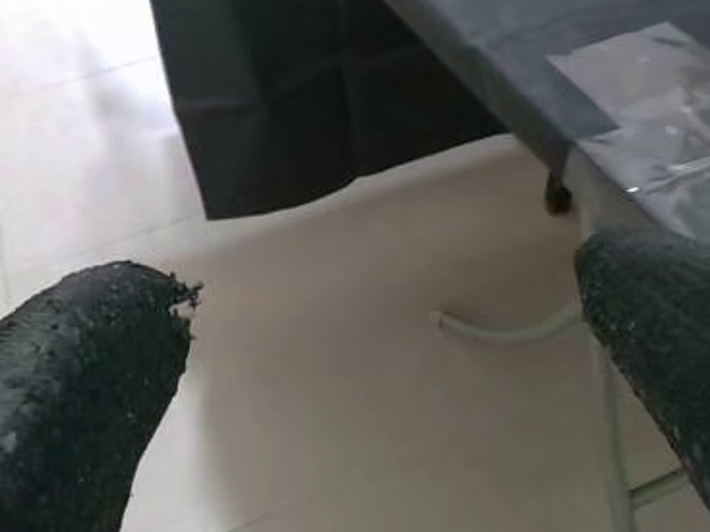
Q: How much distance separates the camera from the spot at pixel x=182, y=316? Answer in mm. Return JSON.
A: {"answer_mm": 105}
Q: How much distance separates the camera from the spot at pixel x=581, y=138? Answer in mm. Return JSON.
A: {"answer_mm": 248}
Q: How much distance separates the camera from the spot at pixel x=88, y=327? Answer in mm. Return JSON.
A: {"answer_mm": 81}
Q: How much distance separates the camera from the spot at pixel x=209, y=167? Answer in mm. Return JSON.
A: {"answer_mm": 1017}
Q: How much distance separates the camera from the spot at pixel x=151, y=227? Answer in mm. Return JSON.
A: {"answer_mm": 1233}
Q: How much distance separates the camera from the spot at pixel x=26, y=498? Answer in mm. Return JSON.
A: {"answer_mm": 65}
